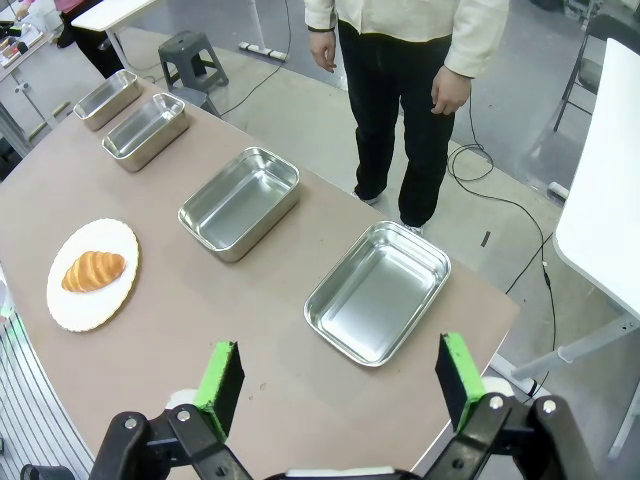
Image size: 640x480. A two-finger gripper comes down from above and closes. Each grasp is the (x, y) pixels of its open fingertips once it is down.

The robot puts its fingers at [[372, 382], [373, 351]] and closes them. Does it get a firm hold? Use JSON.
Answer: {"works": true}

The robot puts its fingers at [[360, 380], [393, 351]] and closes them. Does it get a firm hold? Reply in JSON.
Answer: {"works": false, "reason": "finger_hits_object"}

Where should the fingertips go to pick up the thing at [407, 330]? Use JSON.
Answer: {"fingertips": [[376, 344], [377, 387]]}

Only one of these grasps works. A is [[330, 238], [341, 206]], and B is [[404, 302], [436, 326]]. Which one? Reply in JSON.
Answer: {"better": "B", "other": "misses"}

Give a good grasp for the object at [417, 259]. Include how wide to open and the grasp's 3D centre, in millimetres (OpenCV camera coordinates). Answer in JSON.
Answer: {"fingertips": [[331, 257], [361, 279]], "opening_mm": 54, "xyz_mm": [36, 29, 498]}

